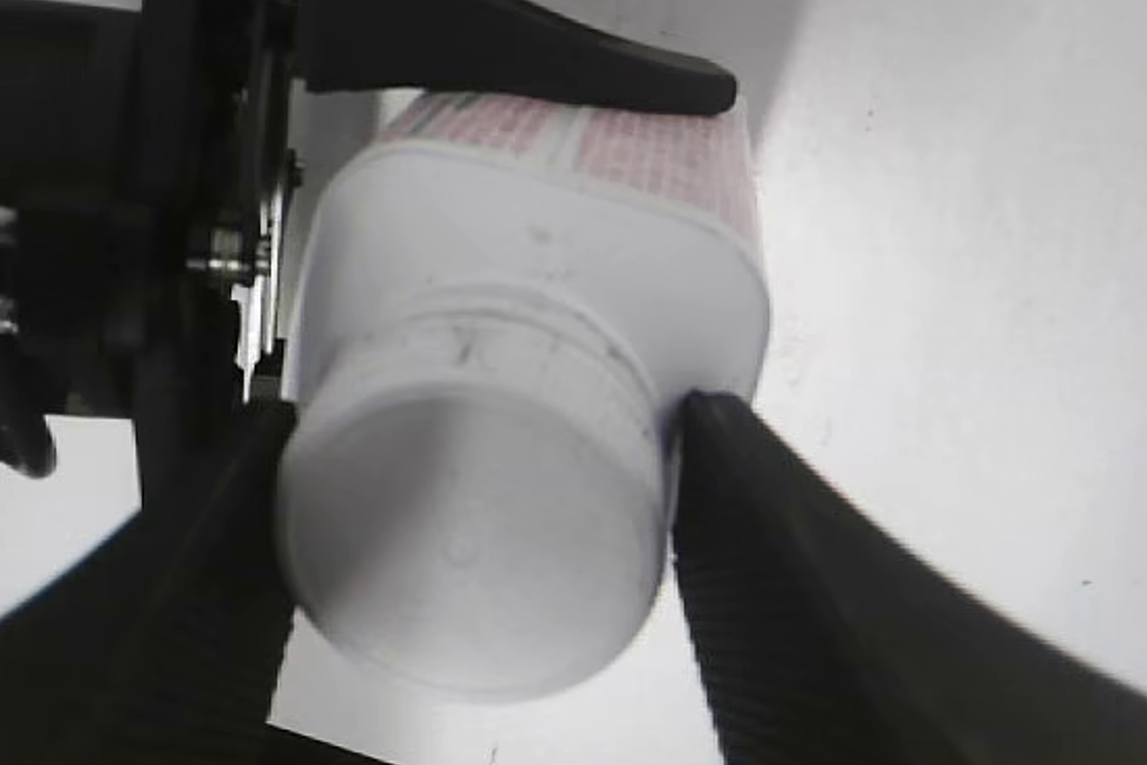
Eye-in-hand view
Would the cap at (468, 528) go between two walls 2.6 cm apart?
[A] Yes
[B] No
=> B
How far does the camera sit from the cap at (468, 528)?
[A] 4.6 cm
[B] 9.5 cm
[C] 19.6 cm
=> B
